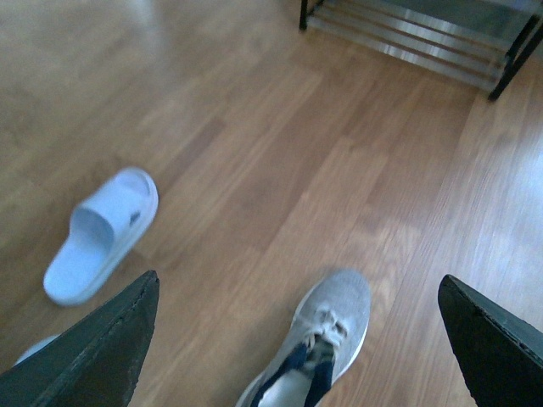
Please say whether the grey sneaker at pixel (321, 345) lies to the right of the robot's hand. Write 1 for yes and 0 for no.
1
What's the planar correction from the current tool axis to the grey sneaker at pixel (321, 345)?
right: 0.049m / down: 0.269m
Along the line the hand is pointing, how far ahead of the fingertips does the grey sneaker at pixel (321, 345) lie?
0.185m
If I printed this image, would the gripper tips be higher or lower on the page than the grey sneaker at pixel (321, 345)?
higher
